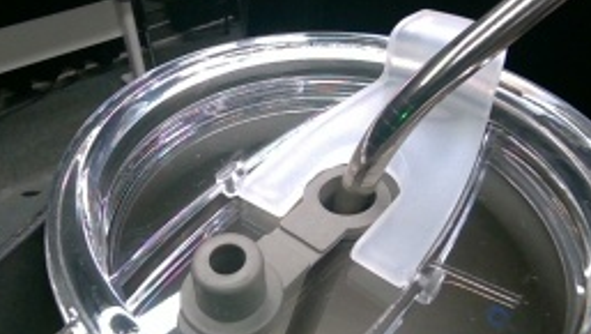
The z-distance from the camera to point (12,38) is 168 centimetres.
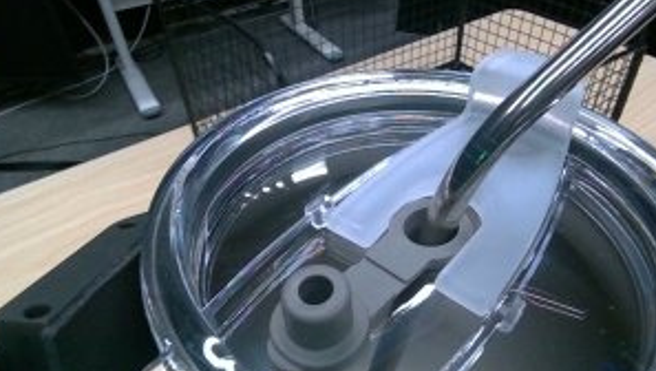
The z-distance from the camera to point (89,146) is 162 centimetres.
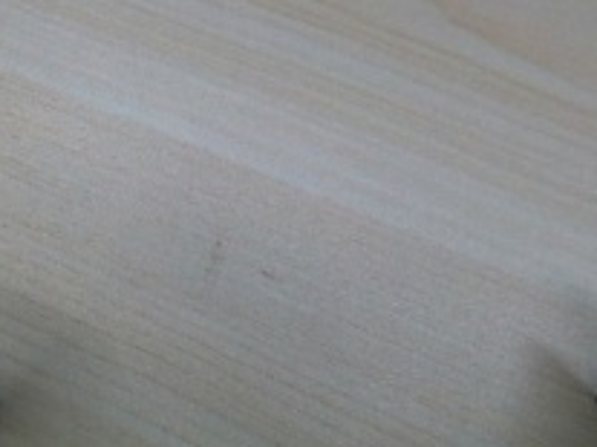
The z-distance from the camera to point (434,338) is 10 centimetres.
